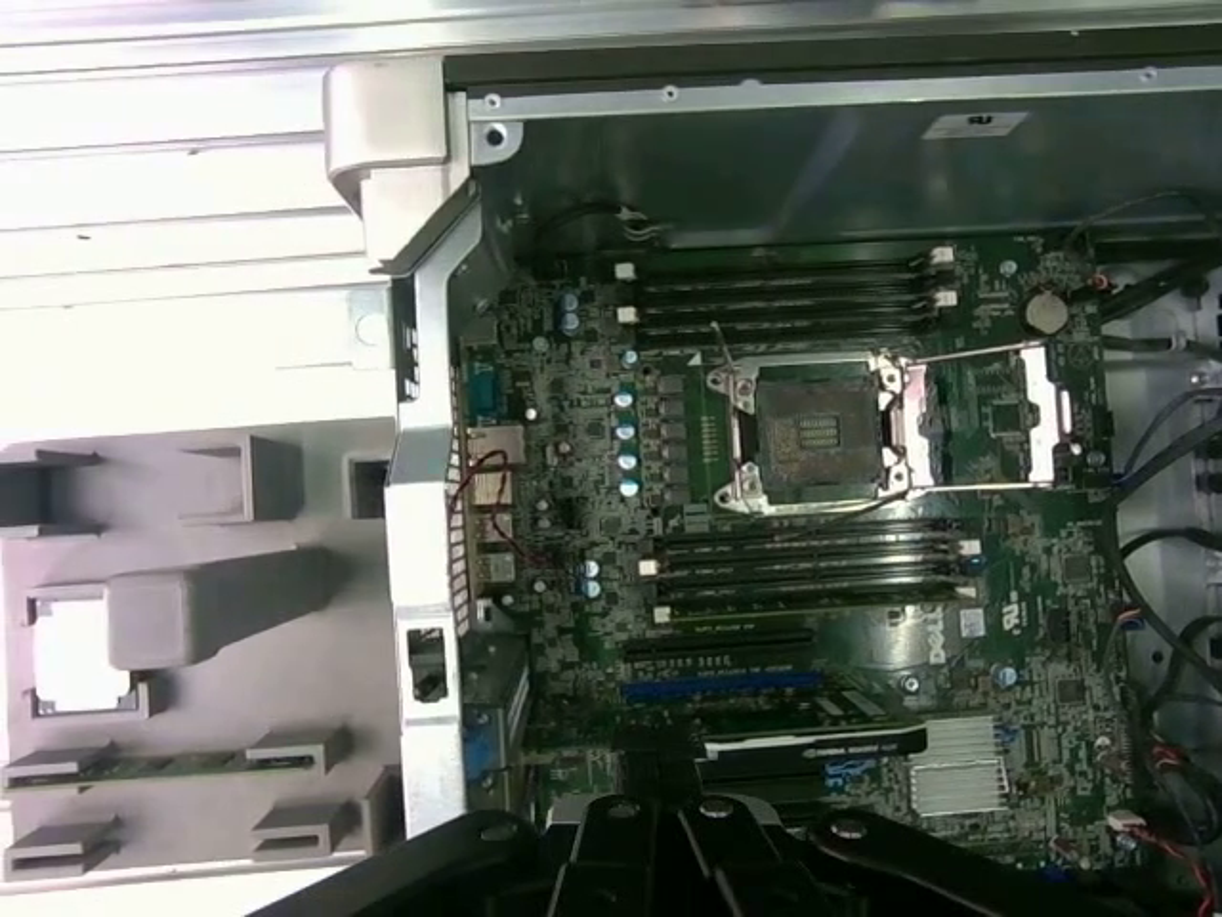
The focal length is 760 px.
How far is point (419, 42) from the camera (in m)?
0.383
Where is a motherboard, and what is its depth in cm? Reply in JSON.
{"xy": [783, 488], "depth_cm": 35.7}
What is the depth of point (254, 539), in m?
0.364
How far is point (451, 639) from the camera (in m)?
0.204
